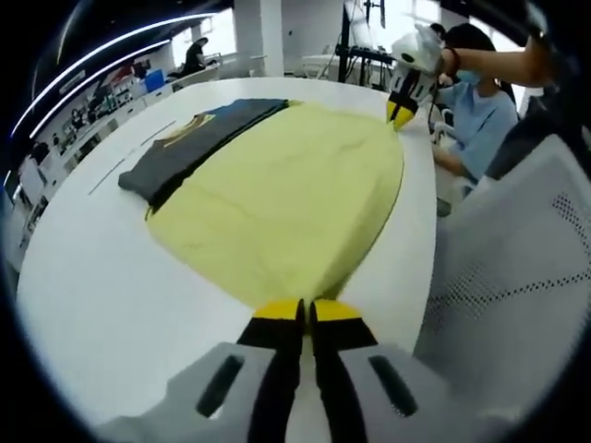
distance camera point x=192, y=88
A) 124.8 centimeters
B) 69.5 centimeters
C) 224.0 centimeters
B
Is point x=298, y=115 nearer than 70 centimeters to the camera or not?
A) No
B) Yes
B
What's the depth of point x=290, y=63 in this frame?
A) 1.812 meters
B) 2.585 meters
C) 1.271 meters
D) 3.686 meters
D
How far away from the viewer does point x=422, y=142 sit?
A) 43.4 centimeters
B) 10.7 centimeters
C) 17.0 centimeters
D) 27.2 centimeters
D
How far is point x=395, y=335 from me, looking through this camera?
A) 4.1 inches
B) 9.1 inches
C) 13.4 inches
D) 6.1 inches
A
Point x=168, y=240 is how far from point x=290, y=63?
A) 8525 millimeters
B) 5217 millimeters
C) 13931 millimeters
B
